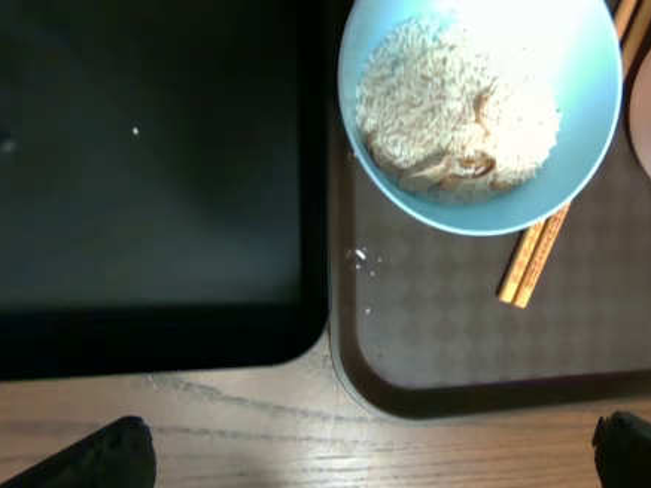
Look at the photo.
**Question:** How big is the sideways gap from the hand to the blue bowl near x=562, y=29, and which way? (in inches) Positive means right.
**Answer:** +3.3

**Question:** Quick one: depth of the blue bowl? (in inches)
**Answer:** 8.2

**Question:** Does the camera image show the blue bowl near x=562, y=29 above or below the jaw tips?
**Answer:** above

